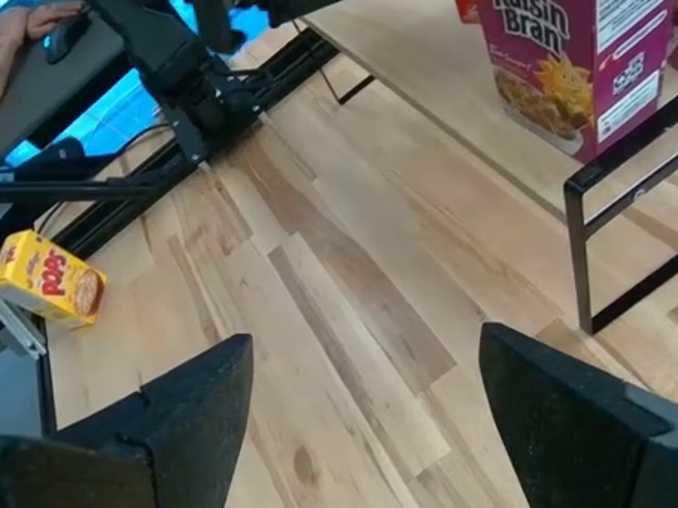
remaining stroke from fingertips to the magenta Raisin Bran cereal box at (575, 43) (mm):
121
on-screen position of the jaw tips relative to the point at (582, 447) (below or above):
above
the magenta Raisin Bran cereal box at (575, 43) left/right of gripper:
right
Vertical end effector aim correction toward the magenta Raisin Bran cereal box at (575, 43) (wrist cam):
up
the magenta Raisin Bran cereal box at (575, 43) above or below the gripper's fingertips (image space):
above
